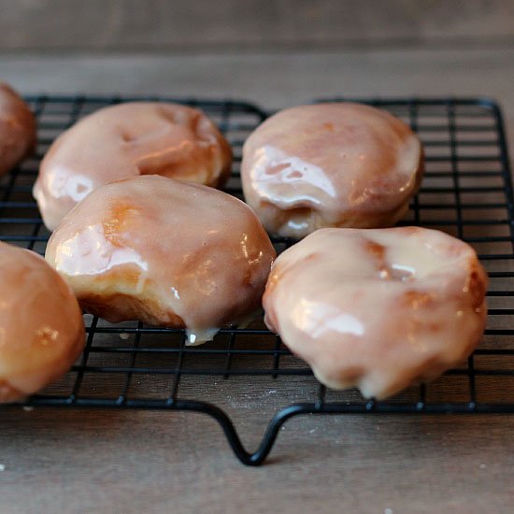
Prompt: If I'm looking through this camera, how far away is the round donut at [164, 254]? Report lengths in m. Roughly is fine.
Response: It's about 0.45 m away.

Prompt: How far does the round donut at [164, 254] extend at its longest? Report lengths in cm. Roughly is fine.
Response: Around 8 cm, longest side.

